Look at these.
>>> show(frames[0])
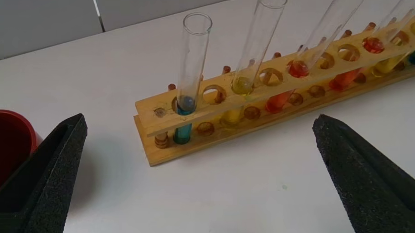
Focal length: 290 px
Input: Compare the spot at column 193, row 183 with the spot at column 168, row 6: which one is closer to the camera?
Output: The spot at column 193, row 183
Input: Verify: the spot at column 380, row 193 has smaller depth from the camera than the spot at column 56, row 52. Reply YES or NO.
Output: YES
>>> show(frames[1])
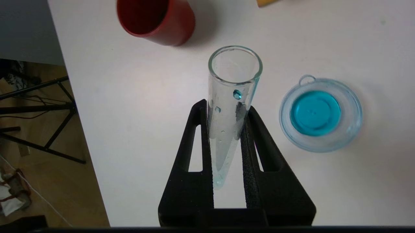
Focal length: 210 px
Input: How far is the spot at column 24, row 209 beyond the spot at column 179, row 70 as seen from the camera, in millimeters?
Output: 1477 mm
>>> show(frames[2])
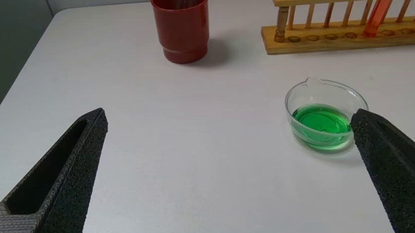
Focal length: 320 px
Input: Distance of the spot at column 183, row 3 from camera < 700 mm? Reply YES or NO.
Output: YES
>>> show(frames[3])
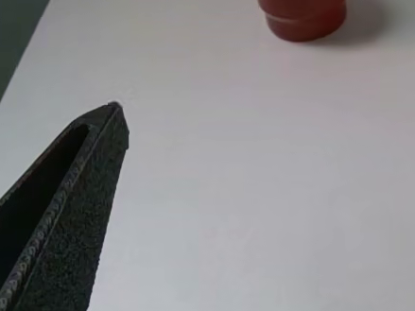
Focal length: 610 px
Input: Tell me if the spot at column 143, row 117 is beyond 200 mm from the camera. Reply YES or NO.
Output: YES
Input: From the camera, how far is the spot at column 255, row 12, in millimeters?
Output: 544 mm
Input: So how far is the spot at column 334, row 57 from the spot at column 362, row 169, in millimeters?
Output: 120 mm
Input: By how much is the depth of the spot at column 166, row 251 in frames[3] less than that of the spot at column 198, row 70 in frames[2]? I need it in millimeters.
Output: 74 mm
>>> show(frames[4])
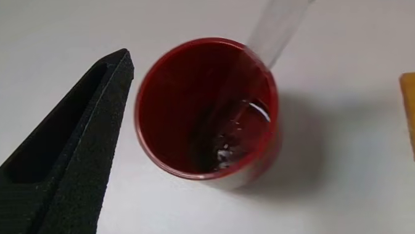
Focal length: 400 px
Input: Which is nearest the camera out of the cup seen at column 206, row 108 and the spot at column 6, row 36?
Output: The cup seen at column 206, row 108
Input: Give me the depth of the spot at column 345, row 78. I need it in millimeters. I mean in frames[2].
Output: 442 mm
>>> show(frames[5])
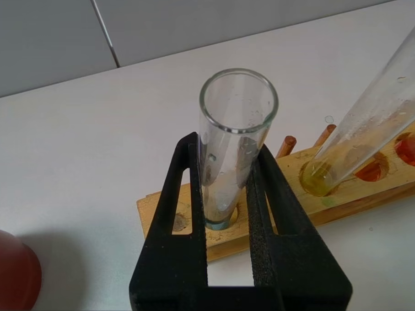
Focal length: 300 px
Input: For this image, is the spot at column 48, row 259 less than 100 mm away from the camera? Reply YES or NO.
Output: NO
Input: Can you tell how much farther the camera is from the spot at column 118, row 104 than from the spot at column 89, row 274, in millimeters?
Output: 71 mm
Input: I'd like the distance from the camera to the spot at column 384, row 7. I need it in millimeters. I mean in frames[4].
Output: 307 mm
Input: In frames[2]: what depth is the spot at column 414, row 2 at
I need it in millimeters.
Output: 579 mm
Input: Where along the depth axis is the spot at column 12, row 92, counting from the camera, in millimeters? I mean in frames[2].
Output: 455 mm
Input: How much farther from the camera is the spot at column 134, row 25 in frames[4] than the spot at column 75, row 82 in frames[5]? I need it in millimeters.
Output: 49 mm
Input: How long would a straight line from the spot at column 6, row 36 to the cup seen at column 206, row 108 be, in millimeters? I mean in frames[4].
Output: 218 mm
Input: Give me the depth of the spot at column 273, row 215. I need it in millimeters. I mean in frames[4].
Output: 288 mm
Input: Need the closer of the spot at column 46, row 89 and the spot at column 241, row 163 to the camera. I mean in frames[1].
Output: The spot at column 241, row 163
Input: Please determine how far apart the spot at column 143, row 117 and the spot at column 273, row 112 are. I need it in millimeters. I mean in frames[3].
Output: 103 mm
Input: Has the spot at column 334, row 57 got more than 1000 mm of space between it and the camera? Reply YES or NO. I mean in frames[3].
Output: NO
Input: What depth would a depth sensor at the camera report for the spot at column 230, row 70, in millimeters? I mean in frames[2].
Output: 466 mm
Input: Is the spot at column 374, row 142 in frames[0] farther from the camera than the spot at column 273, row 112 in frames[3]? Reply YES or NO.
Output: NO
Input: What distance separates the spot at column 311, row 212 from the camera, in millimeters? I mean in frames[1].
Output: 66 mm
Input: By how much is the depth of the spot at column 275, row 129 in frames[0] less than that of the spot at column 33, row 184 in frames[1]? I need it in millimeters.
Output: 1389 mm
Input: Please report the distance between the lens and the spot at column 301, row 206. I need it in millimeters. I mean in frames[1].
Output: 68 mm
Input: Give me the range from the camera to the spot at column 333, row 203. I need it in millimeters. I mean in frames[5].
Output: 165 mm
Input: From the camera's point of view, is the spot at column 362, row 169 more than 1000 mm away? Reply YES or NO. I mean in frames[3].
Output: NO
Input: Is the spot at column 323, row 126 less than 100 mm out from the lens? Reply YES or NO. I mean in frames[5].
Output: NO
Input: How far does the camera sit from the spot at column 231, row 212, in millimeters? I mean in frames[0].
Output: 313 mm
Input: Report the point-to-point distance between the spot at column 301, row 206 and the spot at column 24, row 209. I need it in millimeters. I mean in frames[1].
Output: 2526 mm
